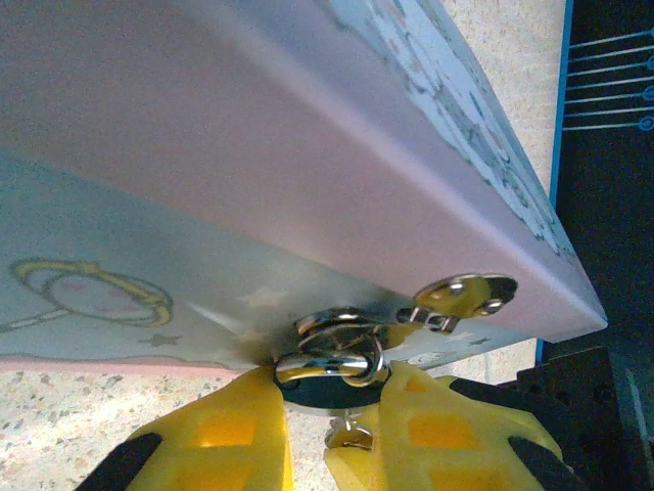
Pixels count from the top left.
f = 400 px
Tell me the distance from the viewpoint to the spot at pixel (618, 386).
Approximately 132 mm
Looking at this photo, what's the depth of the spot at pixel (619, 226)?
Approximately 548 mm
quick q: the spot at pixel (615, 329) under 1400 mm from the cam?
Yep
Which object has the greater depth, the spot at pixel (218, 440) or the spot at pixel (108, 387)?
The spot at pixel (108, 387)
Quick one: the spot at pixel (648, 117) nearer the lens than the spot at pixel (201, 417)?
Nope
